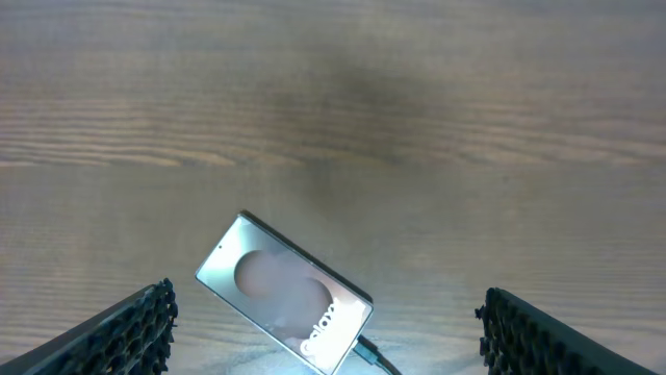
the flat dark brown rectangular phone located at (273,283) depth along approach from the gripper tips: 18 cm
required lateral move for the flat dark brown rectangular phone located at (273,283): Left
